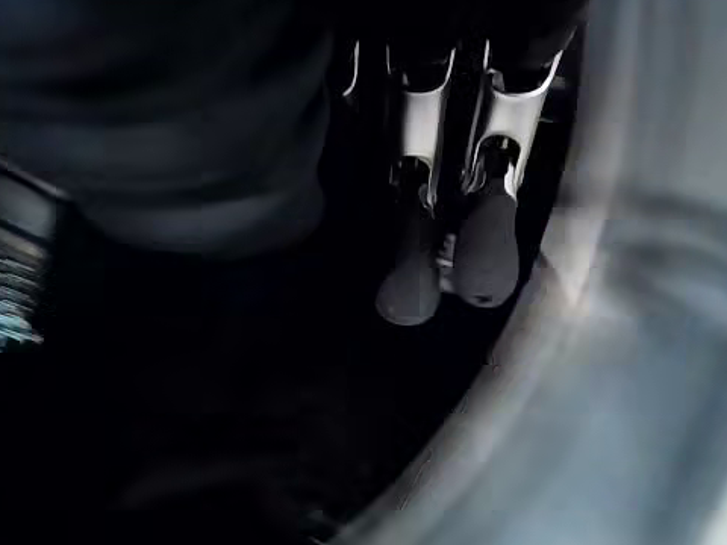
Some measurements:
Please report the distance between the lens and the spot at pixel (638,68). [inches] About 5.9 in from the camera.
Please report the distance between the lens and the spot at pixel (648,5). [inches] About 5.7 in from the camera.
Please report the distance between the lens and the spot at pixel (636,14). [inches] About 5.8 in from the camera.
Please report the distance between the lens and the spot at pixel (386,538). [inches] About 4.1 in from the camera.
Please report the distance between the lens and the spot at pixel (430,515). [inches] About 4.5 in from the camera.
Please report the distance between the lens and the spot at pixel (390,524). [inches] About 4.2 in from the camera.
